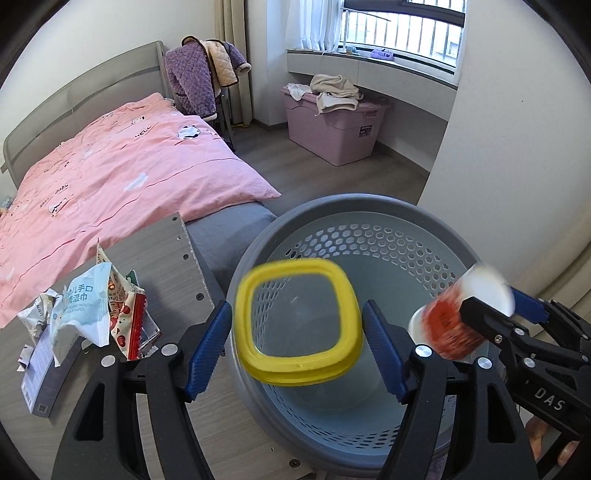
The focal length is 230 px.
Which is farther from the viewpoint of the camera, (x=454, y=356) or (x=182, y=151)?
(x=182, y=151)

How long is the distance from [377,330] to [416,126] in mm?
1723

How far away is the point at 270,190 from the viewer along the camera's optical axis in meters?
0.51

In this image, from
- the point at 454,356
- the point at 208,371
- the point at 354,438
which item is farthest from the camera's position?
the point at 354,438

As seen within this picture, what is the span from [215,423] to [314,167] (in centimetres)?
151.2

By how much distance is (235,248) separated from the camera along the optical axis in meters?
0.42

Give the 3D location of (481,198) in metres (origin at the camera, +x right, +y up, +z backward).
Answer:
(0.734, 0.216, -0.664)

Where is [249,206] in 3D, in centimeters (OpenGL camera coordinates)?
(-10.2, 9.9, -47.6)

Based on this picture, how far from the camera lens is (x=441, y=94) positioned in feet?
2.34

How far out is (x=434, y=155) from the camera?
128.9 cm

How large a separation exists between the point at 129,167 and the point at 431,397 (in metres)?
0.79

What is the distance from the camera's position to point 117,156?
22.99 inches

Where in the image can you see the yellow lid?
(299, 321)

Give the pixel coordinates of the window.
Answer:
(402, 27)

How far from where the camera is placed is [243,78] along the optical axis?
1.56m

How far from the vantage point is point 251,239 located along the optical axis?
43.9 centimetres

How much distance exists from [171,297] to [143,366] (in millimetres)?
142

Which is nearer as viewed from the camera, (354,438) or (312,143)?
(354,438)

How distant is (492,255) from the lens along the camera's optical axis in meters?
0.71
